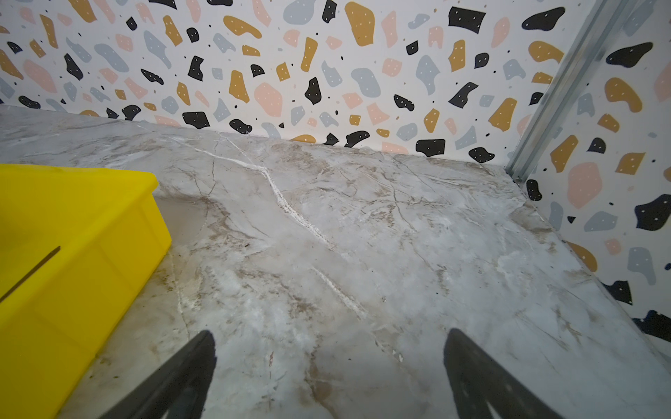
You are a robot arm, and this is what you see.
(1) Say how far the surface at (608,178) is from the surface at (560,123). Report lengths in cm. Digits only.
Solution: 12.3
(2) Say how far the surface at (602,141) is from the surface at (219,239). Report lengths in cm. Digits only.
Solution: 51.8
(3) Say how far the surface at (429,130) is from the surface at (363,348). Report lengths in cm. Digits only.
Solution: 39.6
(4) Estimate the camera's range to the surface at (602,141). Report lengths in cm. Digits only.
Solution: 32.5
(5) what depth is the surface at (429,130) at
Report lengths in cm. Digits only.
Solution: 45.2
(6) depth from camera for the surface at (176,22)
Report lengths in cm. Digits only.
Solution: 40.9
